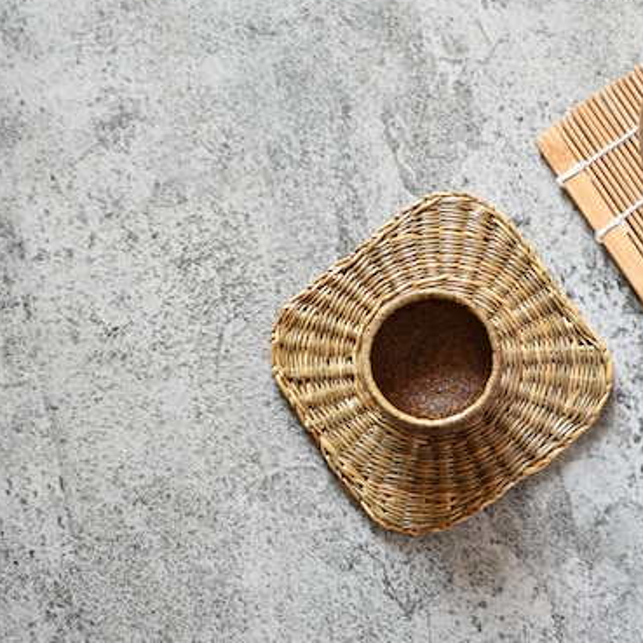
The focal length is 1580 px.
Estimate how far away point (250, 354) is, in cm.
60.6
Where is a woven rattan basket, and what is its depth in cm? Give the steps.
Location: (439, 365)
Edge pixels: (338, 480), (534, 253)
Span in the image = √((534 - 338)² + (480 - 253)²) = 300 px
Physical span ≈ 11.0 cm
Distance from the camera = focal length · physical span / span in the image = 1580 · 11.0 / 300 = 57.9 cm
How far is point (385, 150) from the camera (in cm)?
60.9
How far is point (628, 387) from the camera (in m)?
0.590
